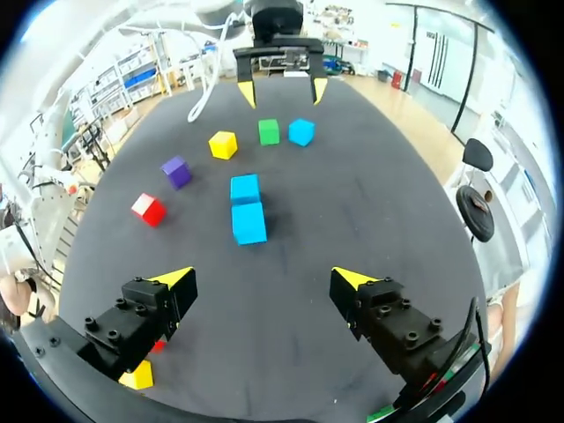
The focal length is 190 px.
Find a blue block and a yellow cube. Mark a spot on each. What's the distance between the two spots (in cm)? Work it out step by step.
Blue block: pixel (248, 218), depth ≈ 17.6 cm
Yellow cube: pixel (224, 141), depth ≈ 25.5 cm
Gap in the image plane ≈ 11.4 cm
Depth gap = 25.5 − 17.6 = 7.9 cm
Total distance = √(gap in the image plane² + depth gap²) = √(11.4² + 7.9²) = 13.9 cm
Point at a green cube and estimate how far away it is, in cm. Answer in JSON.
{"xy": [269, 131], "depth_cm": 27.4}
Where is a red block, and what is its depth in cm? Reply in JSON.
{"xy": [147, 207], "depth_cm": 18.9}
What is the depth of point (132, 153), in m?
0.324
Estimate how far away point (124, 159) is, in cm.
31.5
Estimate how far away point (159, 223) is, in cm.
21.1
